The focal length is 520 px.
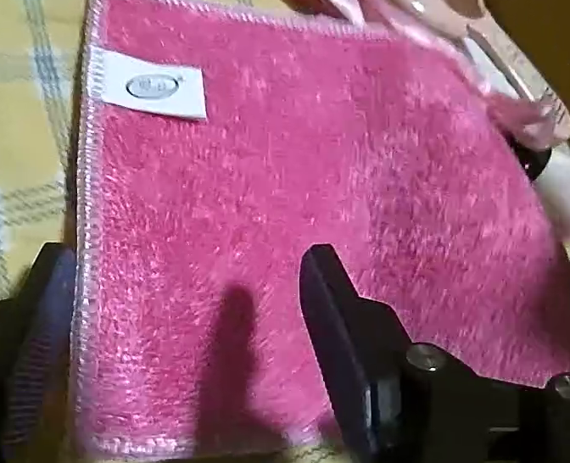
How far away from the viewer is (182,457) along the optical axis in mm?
126

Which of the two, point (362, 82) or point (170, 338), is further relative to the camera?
point (362, 82)

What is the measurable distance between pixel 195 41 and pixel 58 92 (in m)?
0.052

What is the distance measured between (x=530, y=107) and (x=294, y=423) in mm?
181

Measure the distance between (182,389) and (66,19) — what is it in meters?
0.126

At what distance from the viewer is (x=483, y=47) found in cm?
25.0

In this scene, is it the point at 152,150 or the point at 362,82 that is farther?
the point at 362,82

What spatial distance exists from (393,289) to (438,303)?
1.6 cm

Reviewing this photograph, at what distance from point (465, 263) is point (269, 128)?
0.262ft

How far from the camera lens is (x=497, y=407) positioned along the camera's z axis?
7.9cm

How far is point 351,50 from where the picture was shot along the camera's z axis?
0.198 meters

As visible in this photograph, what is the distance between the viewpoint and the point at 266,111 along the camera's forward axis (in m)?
0.175

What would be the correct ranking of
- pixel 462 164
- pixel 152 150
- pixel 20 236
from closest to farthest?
pixel 20 236, pixel 152 150, pixel 462 164

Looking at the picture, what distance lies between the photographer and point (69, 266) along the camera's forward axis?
0.362 feet

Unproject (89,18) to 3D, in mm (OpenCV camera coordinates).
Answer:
(-65, -71, 157)

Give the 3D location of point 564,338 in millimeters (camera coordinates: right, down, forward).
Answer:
(92, 39, 153)

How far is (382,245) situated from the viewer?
0.176m

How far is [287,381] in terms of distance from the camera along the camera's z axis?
14.8 centimetres

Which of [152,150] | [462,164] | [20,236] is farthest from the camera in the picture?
[462,164]

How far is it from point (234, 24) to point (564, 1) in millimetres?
210

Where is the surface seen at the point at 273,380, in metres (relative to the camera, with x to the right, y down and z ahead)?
(-0.002, 0.043, 0.146)

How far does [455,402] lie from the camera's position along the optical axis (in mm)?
78
